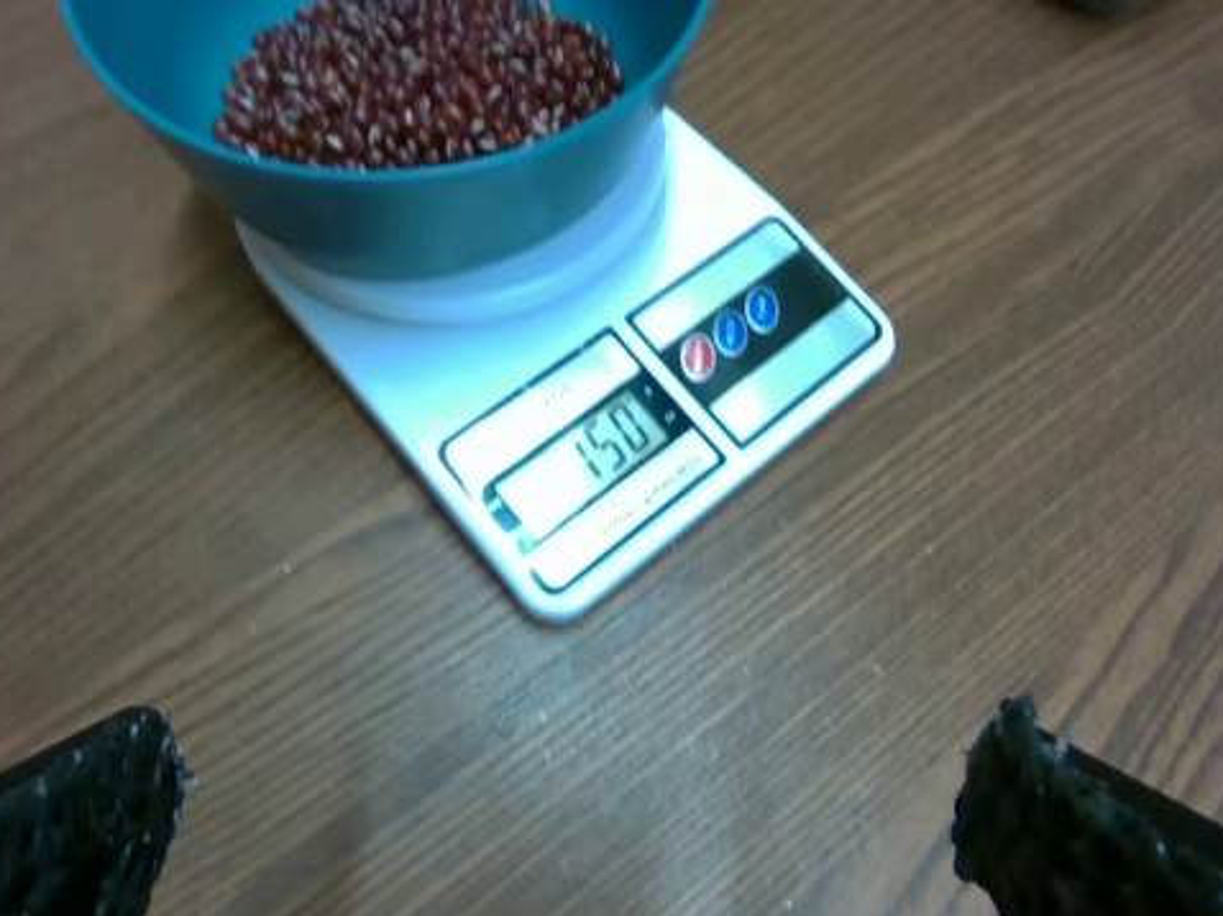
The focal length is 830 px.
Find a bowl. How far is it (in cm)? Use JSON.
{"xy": [410, 221], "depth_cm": 19.7}
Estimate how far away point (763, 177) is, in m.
0.316
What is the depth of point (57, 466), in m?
0.258
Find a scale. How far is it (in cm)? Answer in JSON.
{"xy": [653, 346], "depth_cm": 25.9}
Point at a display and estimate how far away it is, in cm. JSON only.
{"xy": [620, 436], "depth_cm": 24.9}
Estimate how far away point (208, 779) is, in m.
0.222
